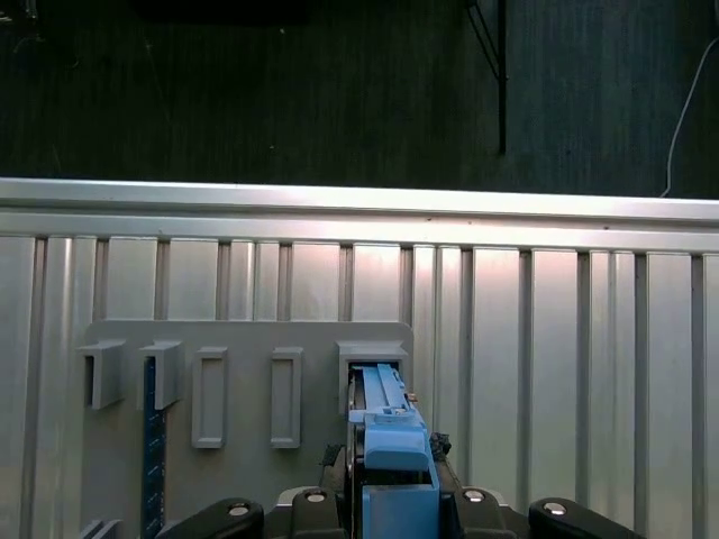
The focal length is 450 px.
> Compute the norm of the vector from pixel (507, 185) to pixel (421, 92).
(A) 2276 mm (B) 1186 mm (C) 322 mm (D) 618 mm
C
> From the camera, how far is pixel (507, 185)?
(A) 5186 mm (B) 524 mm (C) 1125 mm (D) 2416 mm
C
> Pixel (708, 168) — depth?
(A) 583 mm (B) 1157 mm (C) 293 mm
B
